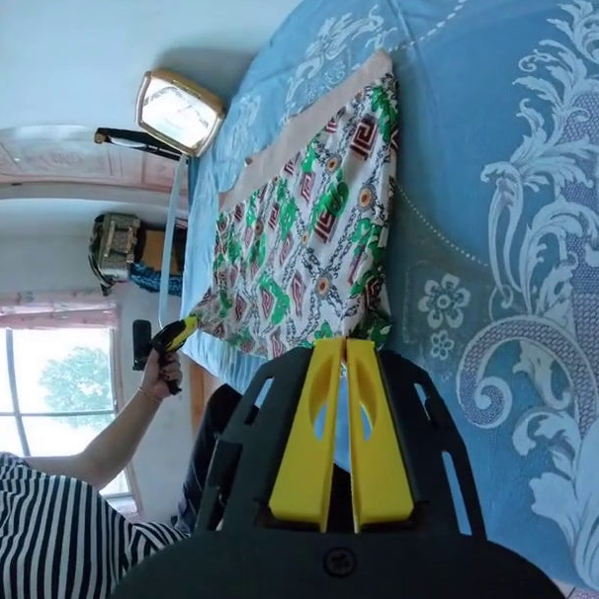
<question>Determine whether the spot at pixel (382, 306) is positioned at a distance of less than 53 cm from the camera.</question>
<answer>yes</answer>
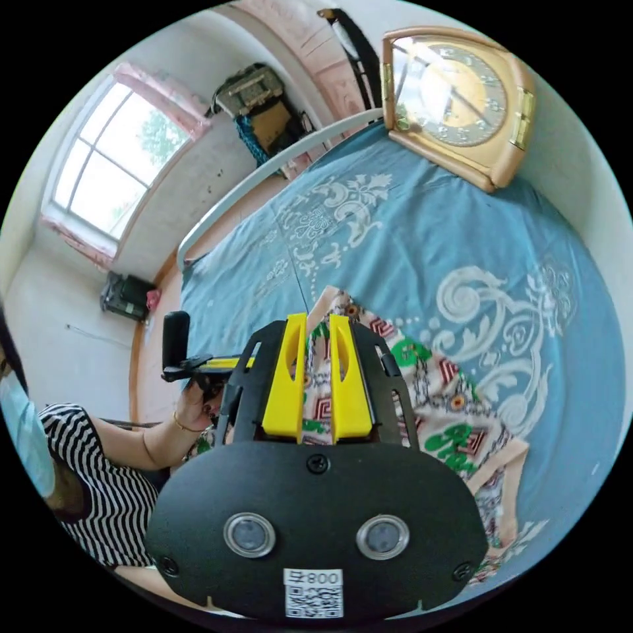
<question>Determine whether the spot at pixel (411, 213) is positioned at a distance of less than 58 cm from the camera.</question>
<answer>yes</answer>
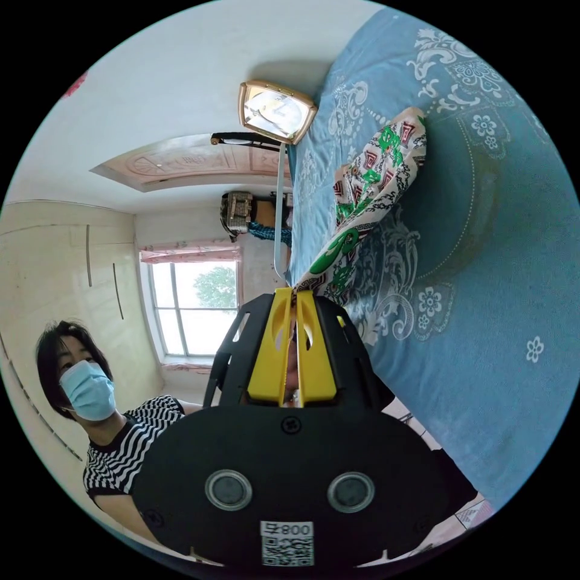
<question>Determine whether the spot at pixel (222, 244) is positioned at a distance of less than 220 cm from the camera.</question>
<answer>no</answer>
